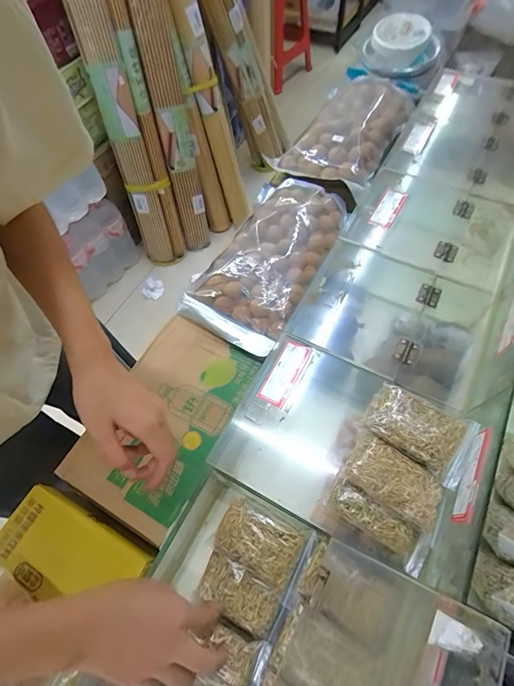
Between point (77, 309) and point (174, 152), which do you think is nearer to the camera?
point (77, 309)

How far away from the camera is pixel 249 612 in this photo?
0.385 m

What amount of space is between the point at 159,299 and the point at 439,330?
1148 mm

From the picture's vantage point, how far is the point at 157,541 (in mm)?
449

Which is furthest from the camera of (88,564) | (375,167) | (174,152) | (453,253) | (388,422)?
(174,152)

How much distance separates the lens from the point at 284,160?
27.67 inches

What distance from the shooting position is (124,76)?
3.434 ft

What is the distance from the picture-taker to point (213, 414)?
520mm

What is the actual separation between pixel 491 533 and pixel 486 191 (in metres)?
0.553

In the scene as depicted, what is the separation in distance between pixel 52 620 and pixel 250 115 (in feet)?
5.848

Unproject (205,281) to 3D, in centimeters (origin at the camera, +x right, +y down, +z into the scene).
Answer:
(-8.8, -10.4, 60.3)

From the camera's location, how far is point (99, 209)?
1.319 metres

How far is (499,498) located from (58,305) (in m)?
0.488

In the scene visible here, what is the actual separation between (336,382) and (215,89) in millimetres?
1184

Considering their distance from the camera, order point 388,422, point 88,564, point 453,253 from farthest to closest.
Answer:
point 453,253 > point 88,564 > point 388,422

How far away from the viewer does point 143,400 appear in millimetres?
341

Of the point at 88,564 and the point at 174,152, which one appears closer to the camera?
the point at 88,564

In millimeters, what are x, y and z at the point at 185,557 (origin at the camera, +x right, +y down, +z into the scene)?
(-94, 281, 465)

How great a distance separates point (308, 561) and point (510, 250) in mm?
542

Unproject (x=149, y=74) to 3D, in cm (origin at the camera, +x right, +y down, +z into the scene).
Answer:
(-32.9, -82.3, 108.8)

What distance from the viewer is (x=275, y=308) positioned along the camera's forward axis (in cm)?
56.4

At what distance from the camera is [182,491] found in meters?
0.474

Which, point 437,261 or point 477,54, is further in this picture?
point 477,54
